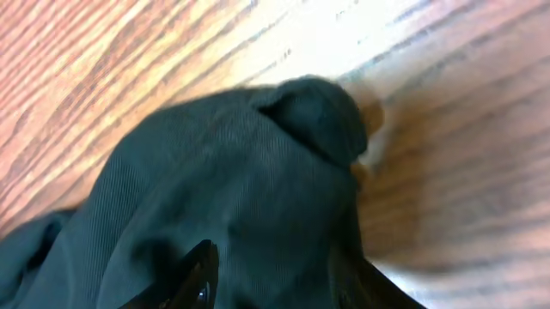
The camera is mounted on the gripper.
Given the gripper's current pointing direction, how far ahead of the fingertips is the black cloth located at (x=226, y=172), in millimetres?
15 millimetres
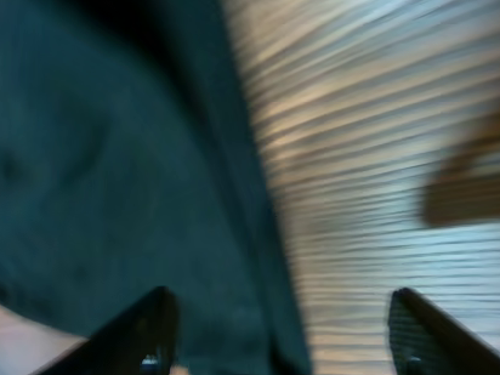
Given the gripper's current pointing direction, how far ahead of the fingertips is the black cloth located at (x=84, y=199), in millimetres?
79 millimetres
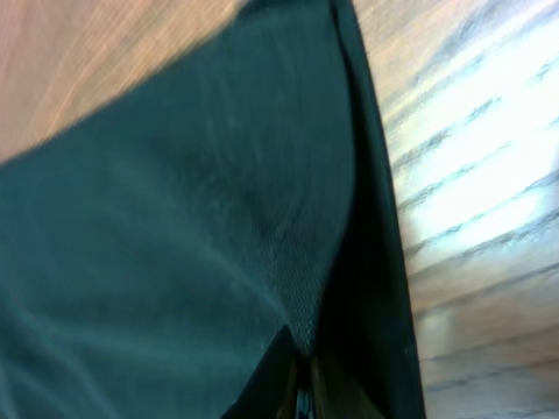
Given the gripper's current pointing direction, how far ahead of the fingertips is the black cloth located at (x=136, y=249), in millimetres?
91 millimetres
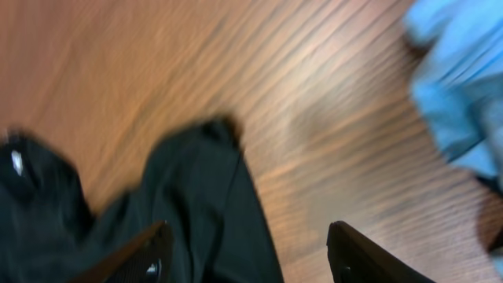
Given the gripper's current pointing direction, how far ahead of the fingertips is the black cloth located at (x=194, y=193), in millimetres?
133 millimetres
